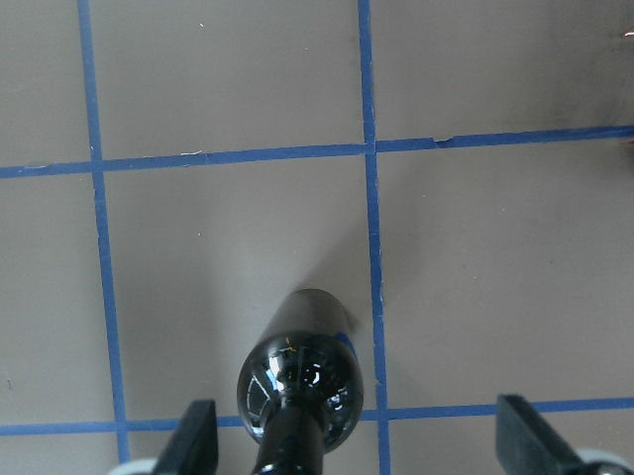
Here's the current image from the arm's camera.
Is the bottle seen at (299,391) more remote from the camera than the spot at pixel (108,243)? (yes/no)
no
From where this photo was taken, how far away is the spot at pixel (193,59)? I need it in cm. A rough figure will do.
That's 40 cm.
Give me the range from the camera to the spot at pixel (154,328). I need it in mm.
416 mm.
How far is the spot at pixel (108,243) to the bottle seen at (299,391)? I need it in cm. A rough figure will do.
Close to 26 cm.
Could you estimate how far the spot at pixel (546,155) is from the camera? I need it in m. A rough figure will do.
Close to 0.39 m.
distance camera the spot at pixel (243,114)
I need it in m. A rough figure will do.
Approximately 0.40 m.
